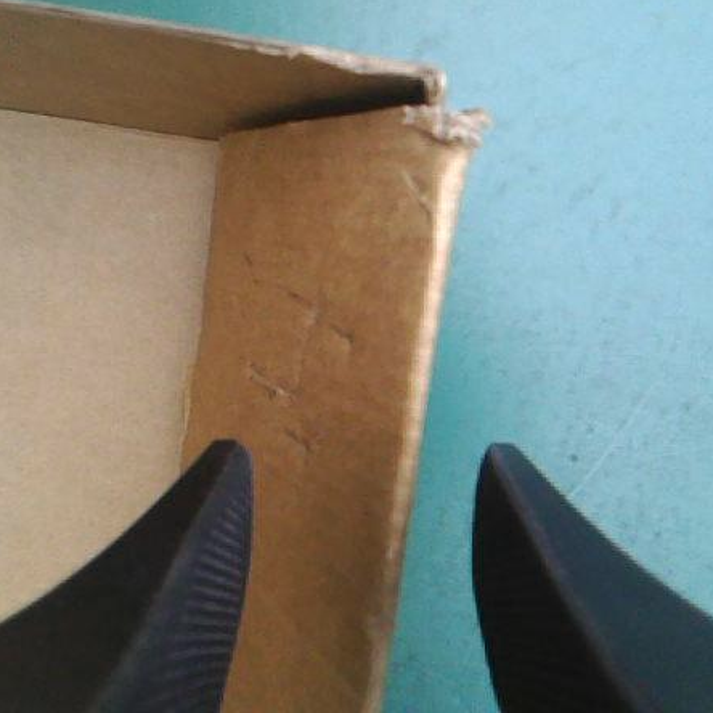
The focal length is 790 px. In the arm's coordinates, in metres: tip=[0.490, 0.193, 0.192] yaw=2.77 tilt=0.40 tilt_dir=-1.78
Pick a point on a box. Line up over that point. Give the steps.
Box: at (138, 240)
Going straight down, the gripper lands at: (361, 498)
Gap right in the image ~ -0.069 m
Gap up in the image ~ 0.047 m
Image right, in the arm's axes = (cos(yaw), sin(yaw)) = (cos(2.77), sin(2.77)) = (-0.932, 0.363)
Image up, in the arm's axes = (-sin(yaw), cos(yaw)) = (-0.363, -0.932)
Move = gap right * image right + gap up * image up = -0.069 * (-0.932, 0.363) + 0.047 * (-0.363, -0.932) = (0.047, -0.069) m
Goal = tip + move = (0.490, 0.193) + (0.047, -0.069) = (0.537, 0.124) m
Distance to move = sqrt(0.047**2 + (-0.069)**2) = 0.083 m
Lined up already (within 0.02 m)? 0.083 >= 0.02, so no
